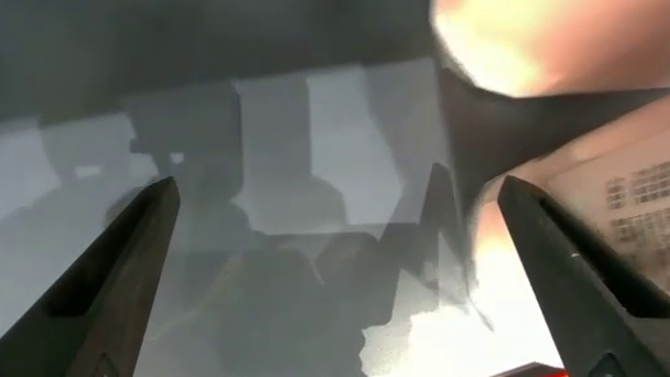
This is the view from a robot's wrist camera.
Q: Tell me the distance between the camera and the spot at <365, 202>. Give it in mm. Number only.
A: 167
Q: What's the distance between the spot at <296, 164> and the spot at <102, 226>? Give it in mm. Number only.
A: 74
Q: camera to the spot at <108, 28> distance pls
Give it in mm. Number only.
A: 161
Q: What's the range from the camera to the spot at <151, 36>? Give it in mm. Number only.
A: 165
Q: Which one is less deep in the scene, the spot at <102, 226> or the spot at <296, 164>?
A: spot at <102, 226>
